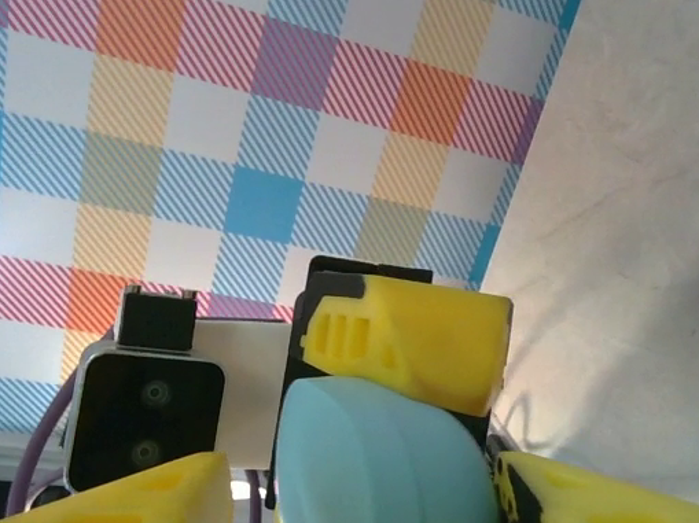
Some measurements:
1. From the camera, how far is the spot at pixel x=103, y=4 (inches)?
Looks like 23.4 inches.
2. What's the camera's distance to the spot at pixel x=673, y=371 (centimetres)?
Approximately 39.2 centimetres.
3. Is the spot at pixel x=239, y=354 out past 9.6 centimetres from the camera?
yep
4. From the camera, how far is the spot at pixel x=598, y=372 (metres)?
Its depth is about 0.466 metres.
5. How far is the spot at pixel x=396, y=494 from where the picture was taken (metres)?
Approximately 0.077 metres.
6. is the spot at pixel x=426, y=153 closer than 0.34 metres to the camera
nope
